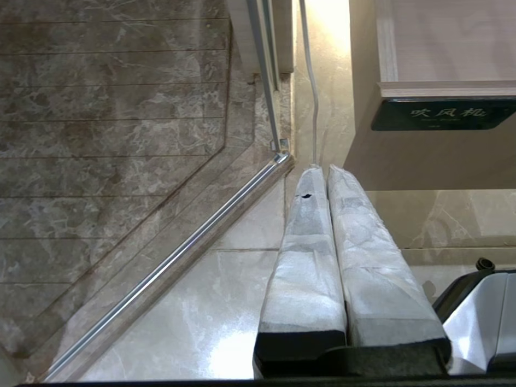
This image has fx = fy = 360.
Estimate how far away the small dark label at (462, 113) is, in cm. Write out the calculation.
Physical size: about 9.9 cm
Opposite edges: (376, 115), (512, 113)
Size in pixels = sqrt((512 - 376)^2 + (115 - 113)^2) = 136 px
Distance from the camera = focal length * physical size / size in pixels = 360 * 9.9 / 136 = 26.2 cm
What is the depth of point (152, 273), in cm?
58.2
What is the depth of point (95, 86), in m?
0.687
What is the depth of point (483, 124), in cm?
26.4
